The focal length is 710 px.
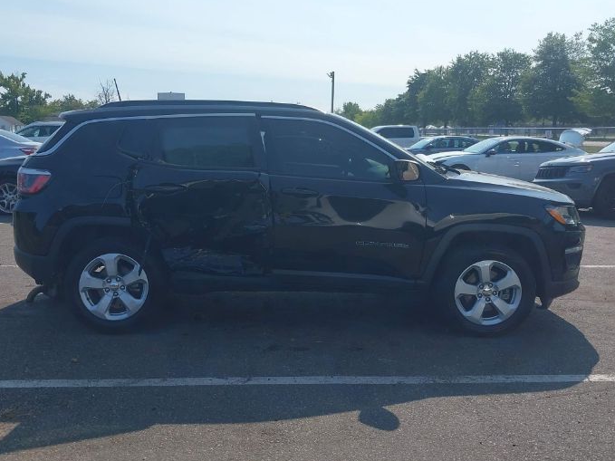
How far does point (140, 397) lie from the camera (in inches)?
187

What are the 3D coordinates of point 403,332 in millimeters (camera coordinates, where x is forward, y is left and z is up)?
(6255, -837, -894)

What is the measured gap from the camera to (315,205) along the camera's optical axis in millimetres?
5927

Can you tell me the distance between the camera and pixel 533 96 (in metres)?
51.8

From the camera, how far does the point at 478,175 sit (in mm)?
6771

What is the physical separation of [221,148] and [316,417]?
258 cm

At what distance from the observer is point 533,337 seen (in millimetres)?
6166

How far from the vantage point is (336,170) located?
6036 millimetres

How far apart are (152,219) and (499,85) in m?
54.2

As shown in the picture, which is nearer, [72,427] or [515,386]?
[72,427]

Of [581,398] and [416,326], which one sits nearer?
[581,398]

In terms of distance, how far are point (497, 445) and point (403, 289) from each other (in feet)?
6.78

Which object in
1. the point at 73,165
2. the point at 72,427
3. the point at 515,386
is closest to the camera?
the point at 72,427

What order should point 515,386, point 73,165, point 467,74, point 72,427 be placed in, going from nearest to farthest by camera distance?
1. point 72,427
2. point 515,386
3. point 73,165
4. point 467,74

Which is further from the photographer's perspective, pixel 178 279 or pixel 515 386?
pixel 178 279

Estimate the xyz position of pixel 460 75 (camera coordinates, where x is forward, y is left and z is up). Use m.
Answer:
(60.75, -12.98, 13.15)

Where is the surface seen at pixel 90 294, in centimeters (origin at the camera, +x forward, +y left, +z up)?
(596, 184, -54)

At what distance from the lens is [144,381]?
5013 millimetres

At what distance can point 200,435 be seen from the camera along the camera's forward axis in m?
4.20

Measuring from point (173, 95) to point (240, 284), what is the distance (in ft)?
11.1

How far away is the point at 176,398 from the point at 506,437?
2.11 metres

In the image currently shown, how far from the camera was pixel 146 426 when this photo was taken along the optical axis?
14.1 feet

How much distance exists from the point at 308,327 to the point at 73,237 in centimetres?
219
